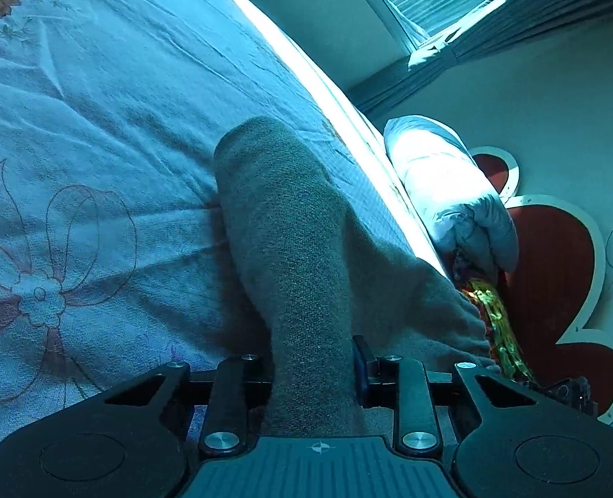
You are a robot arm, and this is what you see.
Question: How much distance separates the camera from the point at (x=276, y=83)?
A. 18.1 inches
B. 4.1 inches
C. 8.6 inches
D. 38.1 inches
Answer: A. 18.1 inches

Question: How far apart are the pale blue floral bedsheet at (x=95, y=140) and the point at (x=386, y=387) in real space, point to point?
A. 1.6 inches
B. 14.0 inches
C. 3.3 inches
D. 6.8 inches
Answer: D. 6.8 inches

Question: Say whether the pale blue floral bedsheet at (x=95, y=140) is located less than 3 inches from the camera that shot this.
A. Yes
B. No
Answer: B. No

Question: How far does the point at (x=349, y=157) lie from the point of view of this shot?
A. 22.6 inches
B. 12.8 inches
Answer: A. 22.6 inches

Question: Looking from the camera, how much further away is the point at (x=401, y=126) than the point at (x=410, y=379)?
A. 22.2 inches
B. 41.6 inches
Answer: B. 41.6 inches

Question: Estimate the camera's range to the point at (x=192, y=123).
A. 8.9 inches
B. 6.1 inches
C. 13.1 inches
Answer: A. 8.9 inches

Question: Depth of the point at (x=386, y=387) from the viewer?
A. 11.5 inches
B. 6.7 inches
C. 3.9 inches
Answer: C. 3.9 inches

